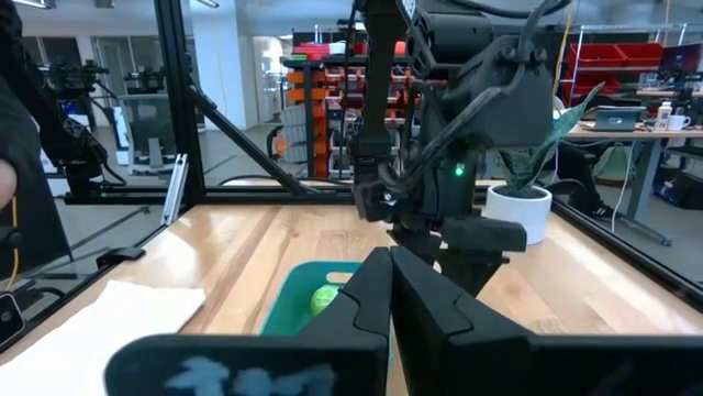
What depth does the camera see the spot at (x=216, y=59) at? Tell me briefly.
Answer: I'd estimate 15.1ft.
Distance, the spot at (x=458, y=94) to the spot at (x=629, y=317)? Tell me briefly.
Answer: They're about 1.1ft apart.
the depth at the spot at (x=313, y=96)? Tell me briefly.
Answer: I'd estimate 8.2ft.
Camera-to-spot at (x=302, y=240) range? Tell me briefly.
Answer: Roughly 1.9ft from the viewpoint.
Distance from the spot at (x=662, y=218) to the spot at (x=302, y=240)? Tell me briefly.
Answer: About 10.7ft, straight-line.
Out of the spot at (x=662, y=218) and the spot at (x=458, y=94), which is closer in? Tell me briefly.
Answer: Going with the spot at (x=458, y=94).
